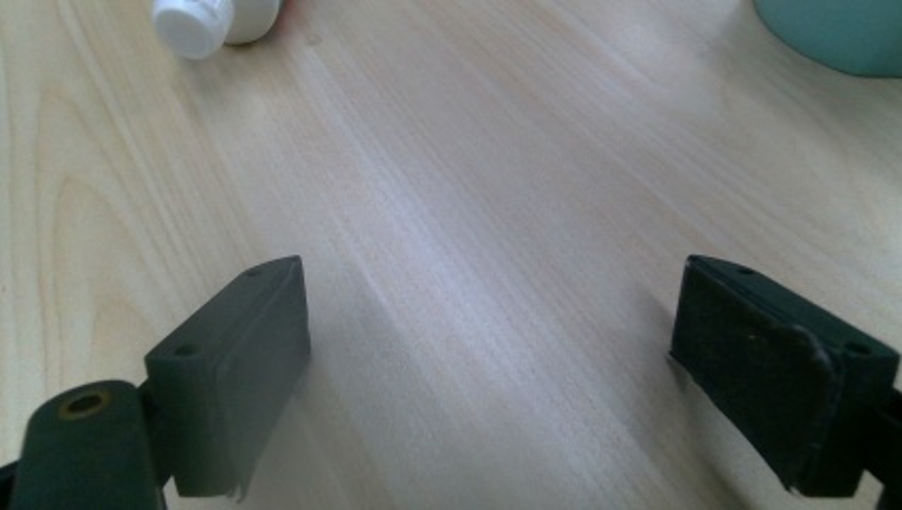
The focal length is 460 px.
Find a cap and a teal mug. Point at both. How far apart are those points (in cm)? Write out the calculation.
Cap: at (192, 22), depth ≈ 12.1 cm
Teal mug: at (843, 32), depth ≈ 13.1 cm
Gap in the image plane ≈ 18.0 cm
Depth gap = 13.1 − 12.1 = 1.0 cm
Straight-line distance = √(gap in the image plane² + depth gap²) = √(18.0² + 1.0²) = 18.0 cm
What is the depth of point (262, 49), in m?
0.154
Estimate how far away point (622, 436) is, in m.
0.097
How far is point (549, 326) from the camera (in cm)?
10.9
